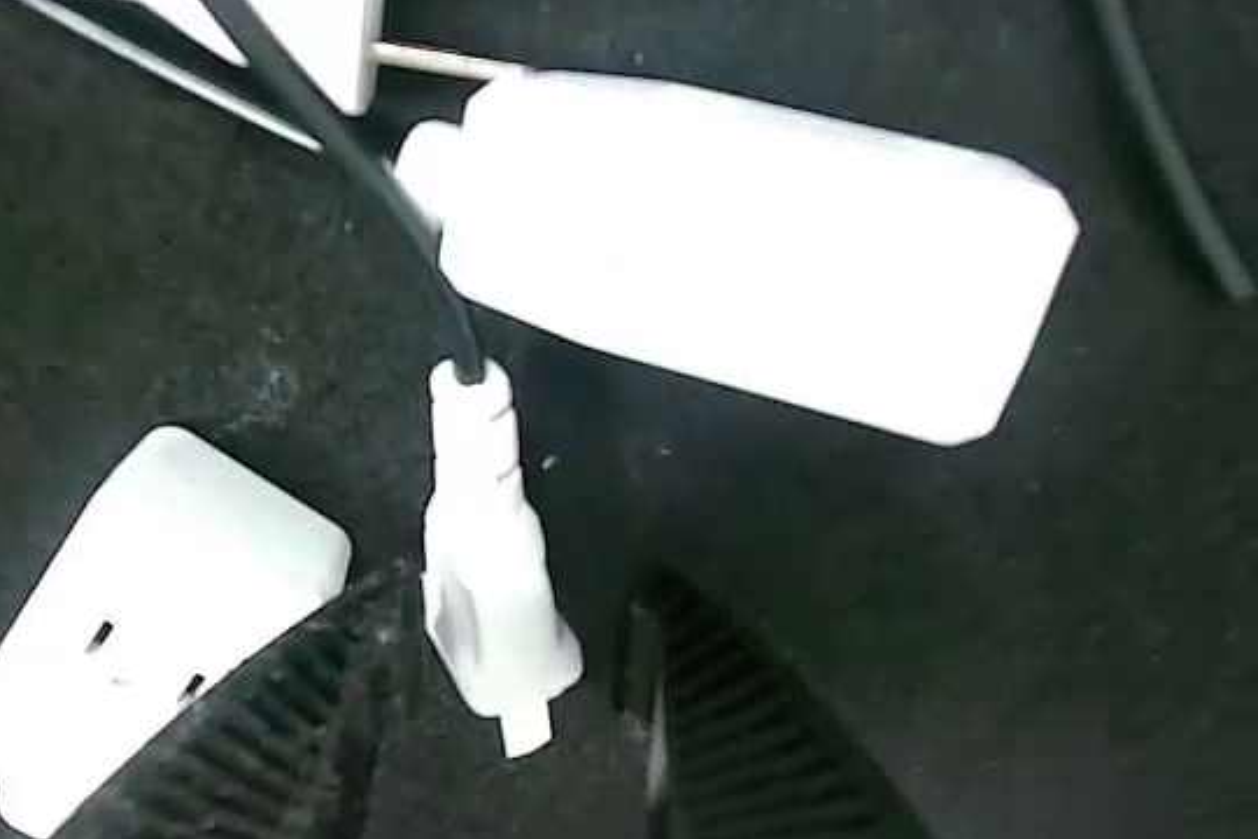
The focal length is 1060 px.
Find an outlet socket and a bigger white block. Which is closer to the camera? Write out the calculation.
Outlet socket: pixel (152, 621), depth: about 11.8 cm
Bigger white block: pixel (746, 245), depth: about 8.4 cm
Compare the depths: 8.4 < 11.8
Closer: bigger white block
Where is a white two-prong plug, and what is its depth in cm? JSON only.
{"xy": [495, 595], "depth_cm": 11.8}
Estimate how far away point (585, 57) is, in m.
0.11
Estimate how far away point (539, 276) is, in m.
0.09
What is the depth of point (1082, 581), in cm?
13.3
